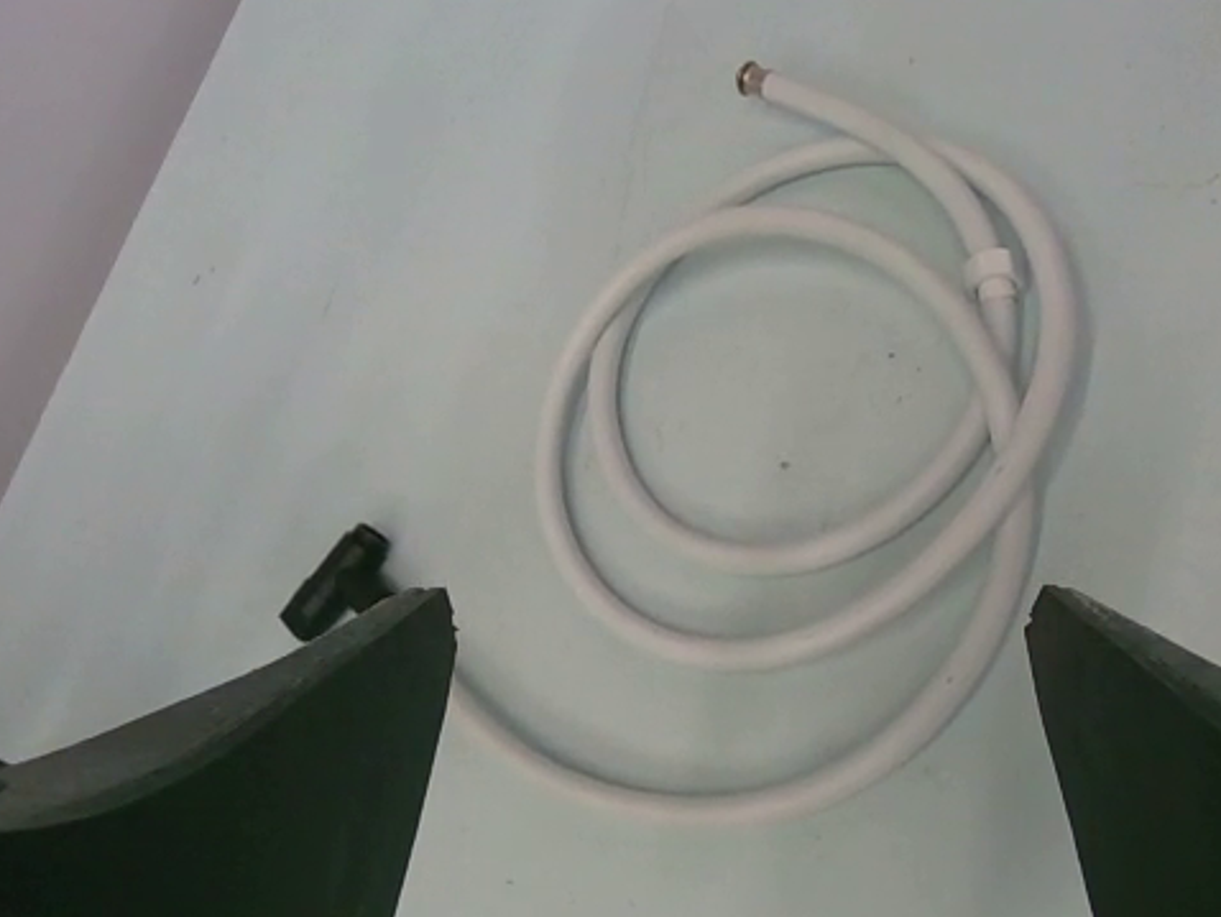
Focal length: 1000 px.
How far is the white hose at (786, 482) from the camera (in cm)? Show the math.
Physical size ~ 31.6 cm
Opposite edges: (690, 822), (889, 124)
Apparent size = sqrt((889 - 690)**2 + (822 - 124)**2) = 726 px
Depth = focal length * physical size / apparent size = 1000 * 31.6 / 726 = 43.5 cm
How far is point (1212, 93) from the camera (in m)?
0.415
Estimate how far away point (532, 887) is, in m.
0.420
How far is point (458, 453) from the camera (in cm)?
52.0
